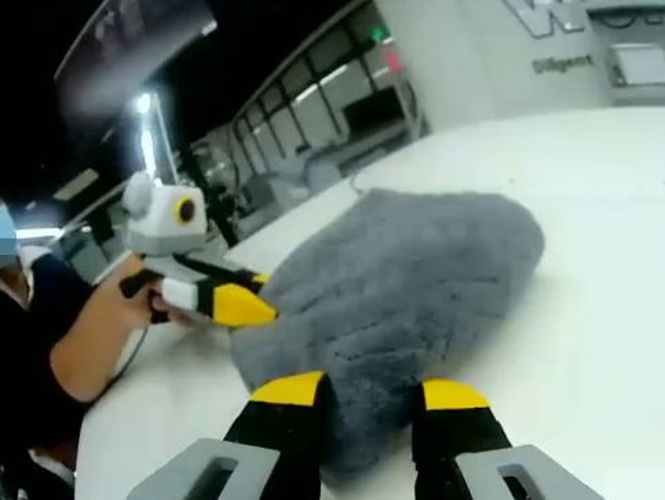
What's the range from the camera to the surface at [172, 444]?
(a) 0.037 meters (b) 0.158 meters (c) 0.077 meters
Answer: b
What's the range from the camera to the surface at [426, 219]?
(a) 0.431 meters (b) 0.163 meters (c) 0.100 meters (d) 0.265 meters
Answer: b
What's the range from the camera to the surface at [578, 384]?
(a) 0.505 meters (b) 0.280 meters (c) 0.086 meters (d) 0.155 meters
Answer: c
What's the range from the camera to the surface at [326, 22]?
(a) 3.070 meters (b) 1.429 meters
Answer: a
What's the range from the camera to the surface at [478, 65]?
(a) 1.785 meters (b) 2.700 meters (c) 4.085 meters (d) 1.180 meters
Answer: a
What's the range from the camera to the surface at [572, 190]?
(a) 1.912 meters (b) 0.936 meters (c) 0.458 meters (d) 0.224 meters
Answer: d
